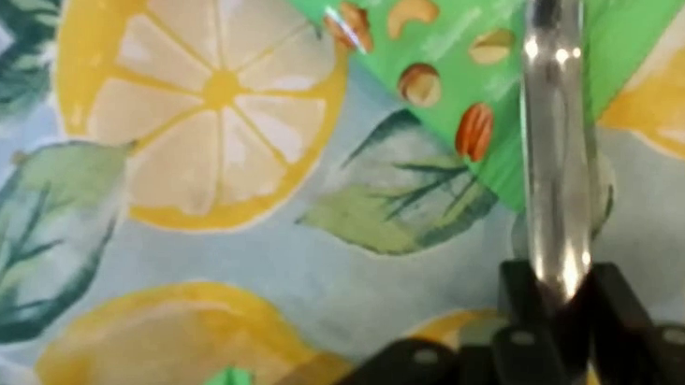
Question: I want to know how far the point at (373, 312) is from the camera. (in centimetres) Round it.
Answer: 18 centimetres

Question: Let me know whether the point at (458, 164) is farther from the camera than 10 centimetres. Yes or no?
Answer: yes

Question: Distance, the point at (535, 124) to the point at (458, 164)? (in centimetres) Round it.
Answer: 3 centimetres

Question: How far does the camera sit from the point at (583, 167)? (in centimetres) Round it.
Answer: 16 centimetres

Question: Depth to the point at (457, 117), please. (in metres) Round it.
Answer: 0.17 metres

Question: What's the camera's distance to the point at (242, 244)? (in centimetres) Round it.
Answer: 18 centimetres

